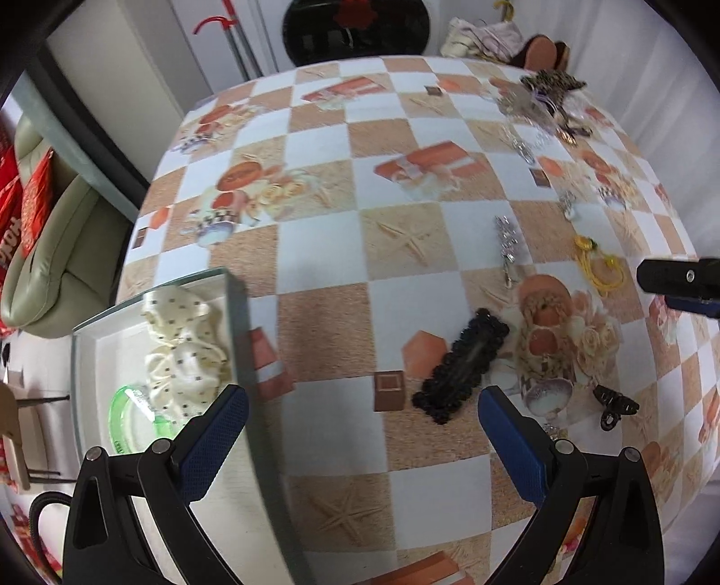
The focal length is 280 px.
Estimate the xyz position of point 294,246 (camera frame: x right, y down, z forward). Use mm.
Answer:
(-52, -47, 206)

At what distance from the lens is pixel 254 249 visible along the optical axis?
208 millimetres

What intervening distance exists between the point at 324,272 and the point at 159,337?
13.0 cm

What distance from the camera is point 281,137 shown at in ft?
0.827

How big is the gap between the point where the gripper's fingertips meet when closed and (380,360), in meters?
0.045

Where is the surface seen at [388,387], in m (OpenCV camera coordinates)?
(0.016, 0.050, 0.169)

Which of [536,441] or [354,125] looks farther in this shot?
[354,125]

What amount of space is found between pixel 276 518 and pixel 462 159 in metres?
0.319

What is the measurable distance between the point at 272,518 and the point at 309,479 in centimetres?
4.0

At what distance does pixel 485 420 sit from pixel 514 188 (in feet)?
0.695

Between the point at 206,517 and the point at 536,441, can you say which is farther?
the point at 206,517

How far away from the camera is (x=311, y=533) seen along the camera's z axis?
0.138 m

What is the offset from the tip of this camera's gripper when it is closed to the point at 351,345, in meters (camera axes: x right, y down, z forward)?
(-0.007, -0.010, 0.048)

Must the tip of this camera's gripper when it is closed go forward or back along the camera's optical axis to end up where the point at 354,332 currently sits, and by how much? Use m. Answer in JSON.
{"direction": "forward", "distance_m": 0.051}

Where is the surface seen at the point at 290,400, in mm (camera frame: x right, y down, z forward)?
(-48, 61, 170)

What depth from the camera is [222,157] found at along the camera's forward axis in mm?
253

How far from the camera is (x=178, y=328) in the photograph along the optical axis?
5.72 inches

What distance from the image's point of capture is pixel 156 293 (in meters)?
0.134

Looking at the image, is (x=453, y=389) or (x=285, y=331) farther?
(x=285, y=331)

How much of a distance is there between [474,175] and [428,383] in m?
0.186

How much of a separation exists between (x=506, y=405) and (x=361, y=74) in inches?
16.27

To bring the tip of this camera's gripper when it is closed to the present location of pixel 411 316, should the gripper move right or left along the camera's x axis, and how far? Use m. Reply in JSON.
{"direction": "right", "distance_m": 0.032}

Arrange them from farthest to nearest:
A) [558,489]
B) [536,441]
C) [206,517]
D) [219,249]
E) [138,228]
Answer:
[138,228] > [219,249] > [206,517] > [536,441] > [558,489]

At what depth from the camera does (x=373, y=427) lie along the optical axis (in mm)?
161

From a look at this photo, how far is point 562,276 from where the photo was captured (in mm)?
182

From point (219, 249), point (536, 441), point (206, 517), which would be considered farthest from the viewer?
point (219, 249)

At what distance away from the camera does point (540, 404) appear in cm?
15.4
